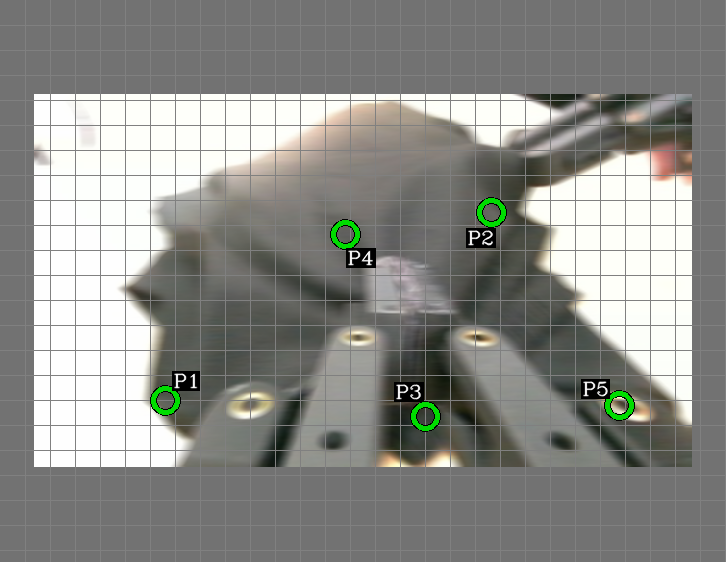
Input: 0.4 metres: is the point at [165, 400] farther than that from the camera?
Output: Nope
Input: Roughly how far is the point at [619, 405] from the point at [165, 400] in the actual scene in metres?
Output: 0.189 metres
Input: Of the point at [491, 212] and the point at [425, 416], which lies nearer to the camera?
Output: The point at [425, 416]
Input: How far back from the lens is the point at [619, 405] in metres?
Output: 0.055 metres
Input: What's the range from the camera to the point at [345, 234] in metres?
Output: 0.200 metres
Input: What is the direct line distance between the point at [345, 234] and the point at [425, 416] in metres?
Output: 0.109 metres
